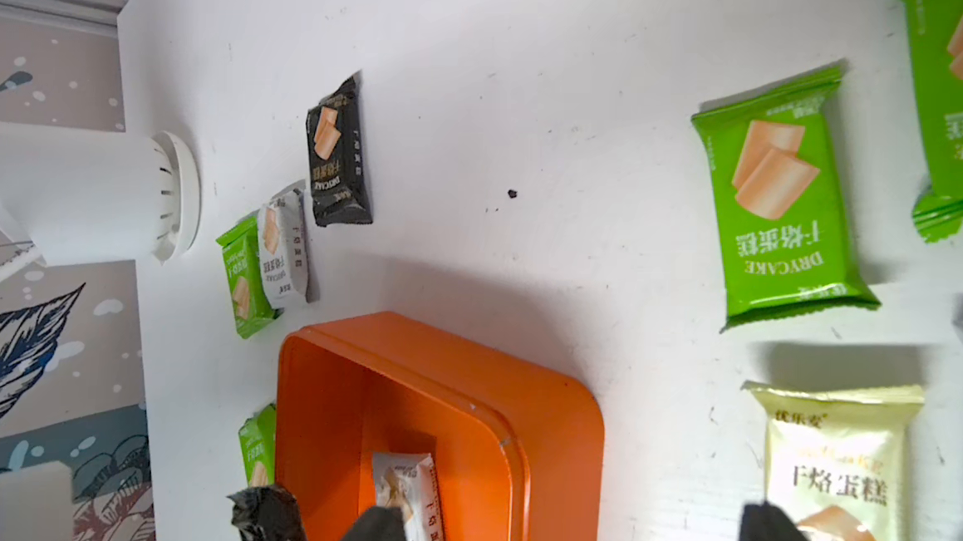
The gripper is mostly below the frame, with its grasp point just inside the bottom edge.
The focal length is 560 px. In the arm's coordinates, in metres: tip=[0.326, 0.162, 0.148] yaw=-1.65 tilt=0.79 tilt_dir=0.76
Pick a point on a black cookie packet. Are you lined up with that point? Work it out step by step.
Black cookie packet: pixel (340, 196)
Going straight down, the gripper lands at: (795, 375)
Error right in the picture ≈ -0.276 m
Error up in the picture ≈ 0.068 m
Picture right, in the arm's axes = (cos(yaw), sin(yaw)) = (cos(-1.65), sin(-1.65)) = (-0.079, -0.997)
Picture up, in the arm's axes = (-sin(yaw), cos(yaw)) = (0.997, -0.079)
Move = error right × picture right + error up × picture up = -0.276 × (-0.079, -0.997) + 0.068 × (0.997, -0.079) = (0.090, 0.270) m
Target = tip + move = (0.326, 0.162) + (0.090, 0.270) = (0.416, 0.432) m
Distance to move = √(0.090² + 0.270²) = 0.285 m
Lined up (within 0.02 m)? 0.285 ≥ 0.02, so no
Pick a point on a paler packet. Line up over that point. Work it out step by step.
Paler packet: pixel (832, 435)
Going straight down, the gripper lands at: (795, 375)
Error right in the picture ≈ 0.015 m
Error up in the picture ≈ -0.014 m
Picture right, in the arm's axes = (cos(yaw), sin(yaw)) = (cos(-1.65), sin(-1.65)) = (-0.079, -0.997)
Picture up, in the arm's axes = (-sin(yaw), cos(yaw)) = (0.997, -0.079)
Move = error right × picture right + error up × picture up = 0.015 × (-0.079, -0.997) + (-0.014) × (0.997, -0.079) = (-0.015, -0.014) m
Target = tip + move = (0.326, 0.162) + (-0.015, -0.014) = (0.311, 0.148) m
Distance to move = √((-0.015)² + (-0.014)²) = 0.021 m
Lined up before moving (within 0.02 m)? 0.021 ≥ 0.02, so no
